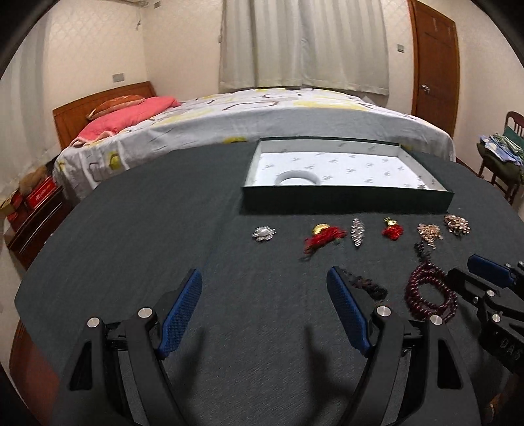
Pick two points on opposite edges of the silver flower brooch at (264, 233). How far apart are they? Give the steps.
True span: about 2.6 cm
Edges: (252, 235), (275, 232)
Span in the image = sqrt((275 - 252)^2 + (235 - 232)^2) = 23 px
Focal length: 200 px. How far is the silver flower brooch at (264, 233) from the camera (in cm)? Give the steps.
Distance = focal length * true span / span in the image = 200 * 2.6 / 23 = 22.6 cm
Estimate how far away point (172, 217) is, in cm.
26.4
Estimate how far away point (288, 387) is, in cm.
10.1
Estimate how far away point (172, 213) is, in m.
0.273
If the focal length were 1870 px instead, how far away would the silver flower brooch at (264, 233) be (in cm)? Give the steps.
Distance = focal length * true span / span in the image = 1870 * 2.6 / 23 = 211.4 cm
